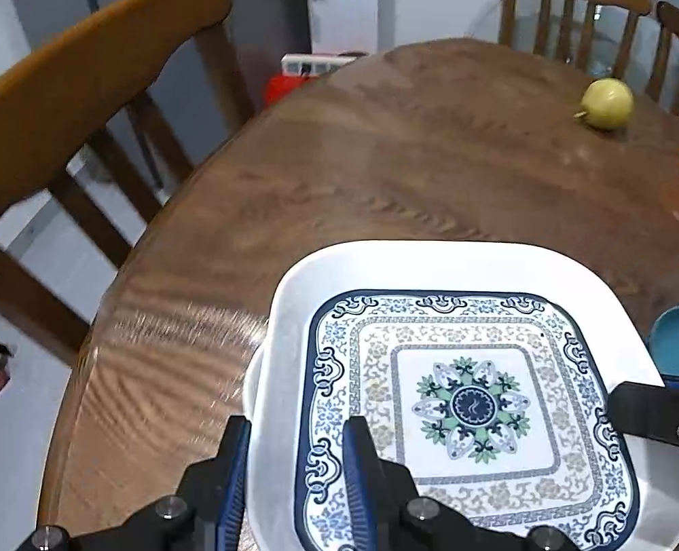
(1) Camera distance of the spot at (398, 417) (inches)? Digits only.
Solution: 5.3
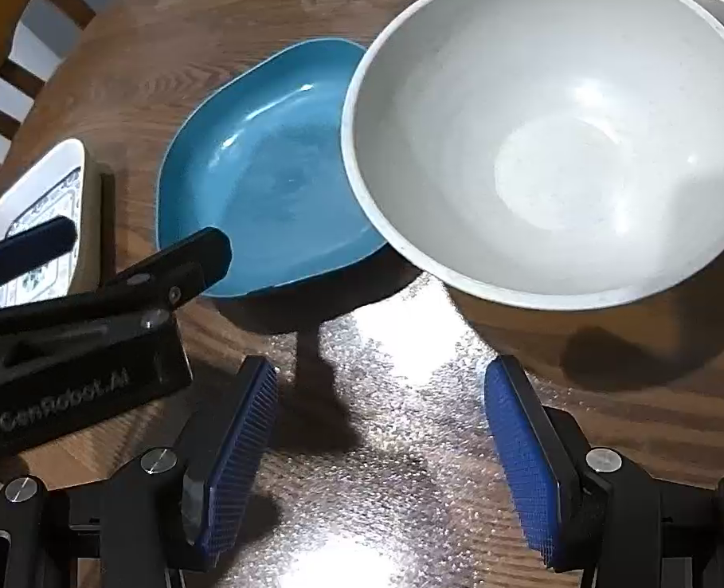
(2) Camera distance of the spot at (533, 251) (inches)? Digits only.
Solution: 6.7
